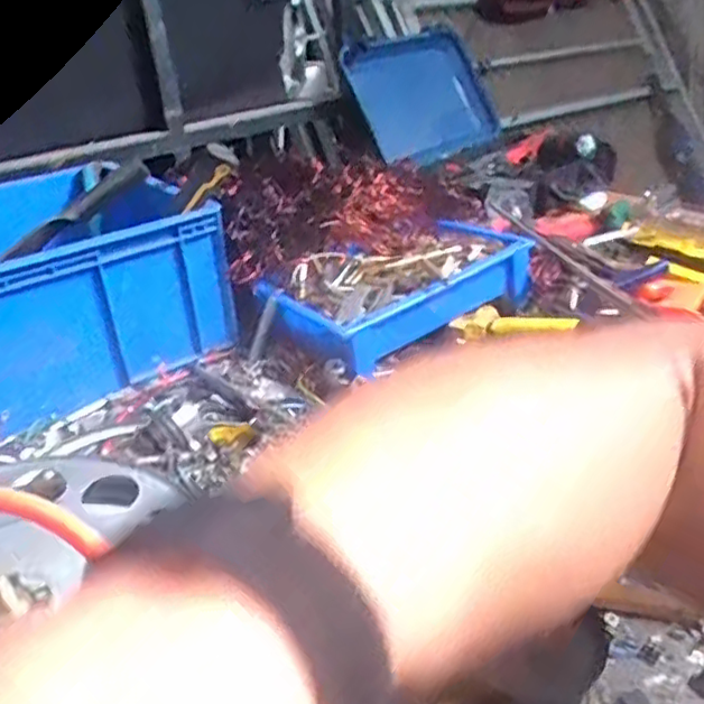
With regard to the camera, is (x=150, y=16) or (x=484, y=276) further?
(x=150, y=16)

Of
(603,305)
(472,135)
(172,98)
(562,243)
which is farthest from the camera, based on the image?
(472,135)

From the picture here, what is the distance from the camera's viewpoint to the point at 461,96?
5.152ft

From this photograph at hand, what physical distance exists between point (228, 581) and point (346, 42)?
132.0 cm

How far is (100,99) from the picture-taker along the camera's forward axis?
1.159m

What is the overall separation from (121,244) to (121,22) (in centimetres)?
54.2

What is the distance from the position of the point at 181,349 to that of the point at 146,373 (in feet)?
0.159

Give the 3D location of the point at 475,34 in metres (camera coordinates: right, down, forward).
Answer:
(0.461, -1.184, 2.698)

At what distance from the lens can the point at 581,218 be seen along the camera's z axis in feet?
4.359

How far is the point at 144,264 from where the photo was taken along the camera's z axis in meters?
0.779

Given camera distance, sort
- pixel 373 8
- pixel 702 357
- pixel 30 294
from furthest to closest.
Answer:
pixel 373 8 > pixel 30 294 > pixel 702 357

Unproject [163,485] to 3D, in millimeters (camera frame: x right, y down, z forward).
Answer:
(-141, 100, 542)

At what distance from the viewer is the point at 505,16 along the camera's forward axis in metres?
2.332

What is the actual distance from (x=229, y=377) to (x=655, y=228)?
0.748 m

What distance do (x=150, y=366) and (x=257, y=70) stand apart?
777mm

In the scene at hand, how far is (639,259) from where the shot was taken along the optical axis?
3.451ft

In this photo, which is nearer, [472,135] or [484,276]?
[484,276]

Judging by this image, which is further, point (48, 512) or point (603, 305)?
point (603, 305)

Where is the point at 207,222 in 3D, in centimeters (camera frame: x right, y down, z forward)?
(-15.9, -14.3, 80.2)

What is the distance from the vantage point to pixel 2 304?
708 millimetres

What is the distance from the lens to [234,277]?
0.856 m

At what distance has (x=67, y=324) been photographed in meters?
0.753

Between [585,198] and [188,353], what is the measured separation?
2.674ft
